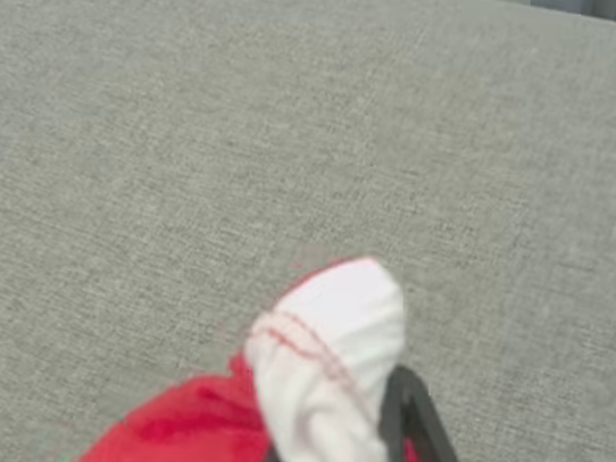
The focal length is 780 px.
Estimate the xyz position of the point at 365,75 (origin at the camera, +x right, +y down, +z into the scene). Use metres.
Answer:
(0.021, -0.054, 0.283)

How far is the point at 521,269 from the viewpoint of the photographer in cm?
22.5

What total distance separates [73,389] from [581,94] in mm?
187

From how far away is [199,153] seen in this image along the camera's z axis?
0.27m

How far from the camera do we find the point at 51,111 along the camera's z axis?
295 mm

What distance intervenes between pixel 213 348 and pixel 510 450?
0.287 feet

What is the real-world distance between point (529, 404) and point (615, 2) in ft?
1.49

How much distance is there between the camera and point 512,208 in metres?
0.24

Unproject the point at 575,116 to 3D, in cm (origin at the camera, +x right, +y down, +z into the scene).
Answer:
(8.8, -3.7, 25.9)

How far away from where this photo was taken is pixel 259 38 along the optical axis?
30.3 cm

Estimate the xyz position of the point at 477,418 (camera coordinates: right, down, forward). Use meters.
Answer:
(0.045, 0.049, 0.200)

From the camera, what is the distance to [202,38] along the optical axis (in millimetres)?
307

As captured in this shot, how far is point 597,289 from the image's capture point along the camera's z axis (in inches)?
8.56

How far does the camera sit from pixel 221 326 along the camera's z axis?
22.8 centimetres

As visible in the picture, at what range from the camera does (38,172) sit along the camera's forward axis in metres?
0.28

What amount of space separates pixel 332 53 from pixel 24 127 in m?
0.12
